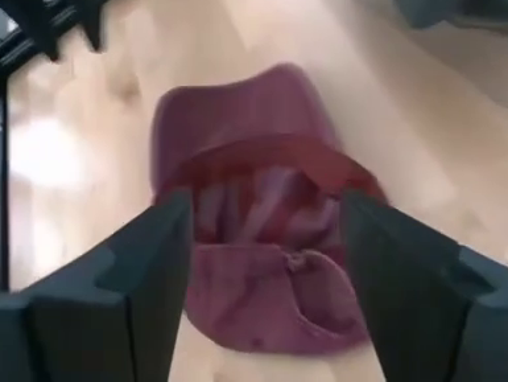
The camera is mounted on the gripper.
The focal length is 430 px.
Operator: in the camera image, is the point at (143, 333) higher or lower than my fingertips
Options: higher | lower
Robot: lower
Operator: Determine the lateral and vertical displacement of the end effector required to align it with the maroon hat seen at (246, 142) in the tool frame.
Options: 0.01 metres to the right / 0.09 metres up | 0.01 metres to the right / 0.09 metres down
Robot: 0.01 metres to the right / 0.09 metres down
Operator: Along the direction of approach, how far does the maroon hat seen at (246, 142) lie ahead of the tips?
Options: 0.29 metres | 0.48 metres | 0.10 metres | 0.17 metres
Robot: 0.29 metres
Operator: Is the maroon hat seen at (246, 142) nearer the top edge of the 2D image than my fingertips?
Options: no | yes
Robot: yes
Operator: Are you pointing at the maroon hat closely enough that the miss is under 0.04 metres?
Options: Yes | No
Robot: No
